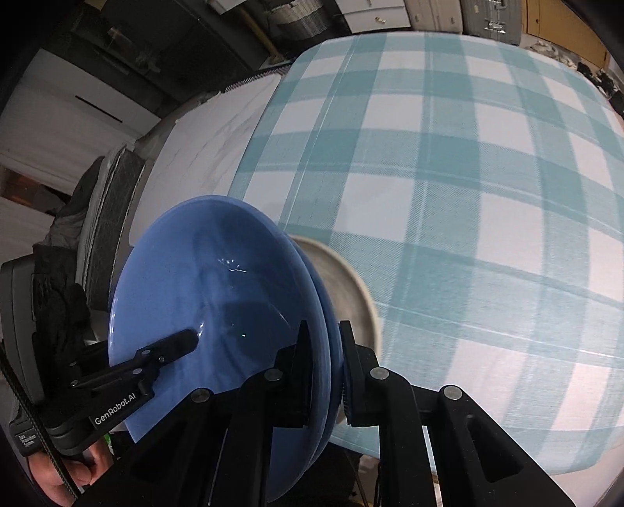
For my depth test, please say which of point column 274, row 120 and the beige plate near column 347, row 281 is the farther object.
point column 274, row 120
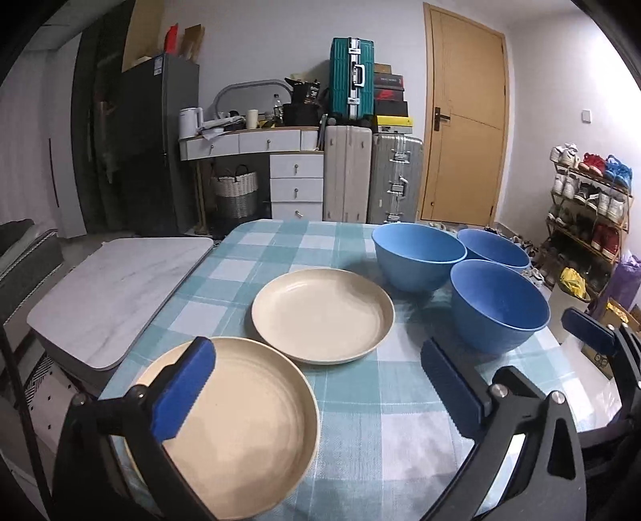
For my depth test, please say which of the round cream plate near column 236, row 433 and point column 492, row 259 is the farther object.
point column 492, row 259
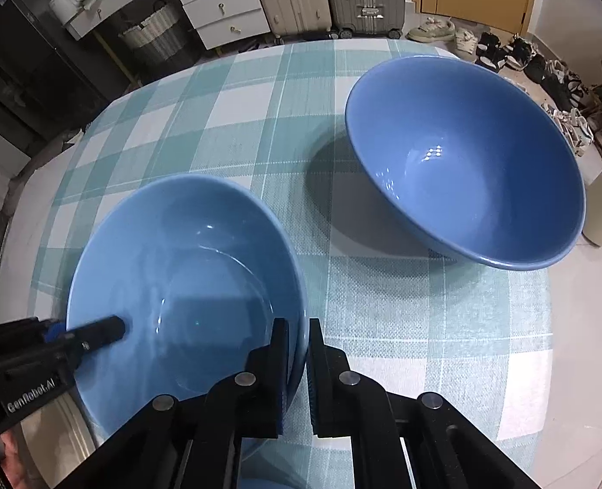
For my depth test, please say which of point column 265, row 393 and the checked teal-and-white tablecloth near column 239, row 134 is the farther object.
the checked teal-and-white tablecloth near column 239, row 134
